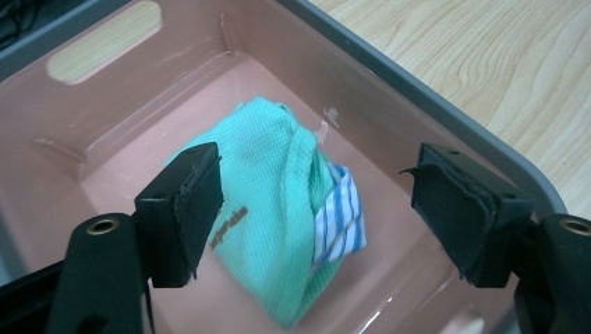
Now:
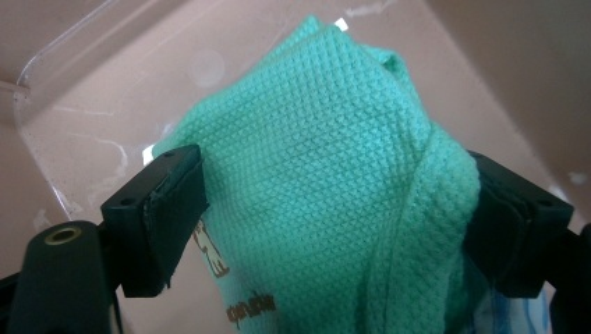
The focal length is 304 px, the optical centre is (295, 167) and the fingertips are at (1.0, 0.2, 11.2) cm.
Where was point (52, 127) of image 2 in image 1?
[99, 179]
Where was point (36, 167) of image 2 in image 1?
[88, 202]
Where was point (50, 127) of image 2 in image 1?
[98, 179]
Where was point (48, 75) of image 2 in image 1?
[99, 152]
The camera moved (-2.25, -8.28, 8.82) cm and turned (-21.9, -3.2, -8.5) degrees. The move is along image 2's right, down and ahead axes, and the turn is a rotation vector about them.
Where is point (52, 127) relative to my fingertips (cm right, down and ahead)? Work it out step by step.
In image 1: (99, 179)
Lens distortion: small
Corrected for the turn = (99, 179) rotated by (21.9, 3.2, 8.5) degrees = (117, 30)
Shift in y = 30 - 127 = -97 px
Pixels from centre = 30 - 167 = -137 px
Depth = (focal length · move down - pixels from centre · move ahead) / shift = (304 · (-8.28) - (-137) · 8.82) / (-97) = (-2517.12 - (-1208.34)) / (-97) = -1308.78 / (-97) = 13.5 cm
Right of the camera ≈ -11.0 cm
Down from the camera ≈ -1.8 cm
Offset = (right, down, depth) - fingertips = (-11.0, -1.8, 13.5) - (1.0, 0.2, 11.2) = (-12.0, -2.0, 2.3) cm
Between the fingers? no
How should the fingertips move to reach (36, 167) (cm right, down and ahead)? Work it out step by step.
In image 1: (88, 202)
Lens distortion: small
Corrected for the turn = (88, 202) rotated by (21.9, 3.2, 8.5) degrees = (109, 54)
Shift in y = 54 - 167 = -113 px
Pixels from centre = 54 - 167 = -113 px
Depth = (focal length · move down - pixels from centre · move ahead) / shift = (304 · (-8.28) - (-113) · 8.82) / (-113) = (-2517.12 - (-996.66)) / (-113) = -1520.46 / (-113) = 13.5 cm
Right of the camera = (x - centre x) · depth / focal length = (36 - 295) · 13.5 / 304 = -11.5 cm
Down from the camera = (y - centre y) · depth / focal length = (167 - 167) · 13.5 / 304 = 0.0 cm
Offset = (right, down, depth) - fingertips = (-11.5, 0.0, 13.5) - (1.0, 0.2, 11.2) = (-12.5, -0.2, 2.3) cm
Between the fingers? no
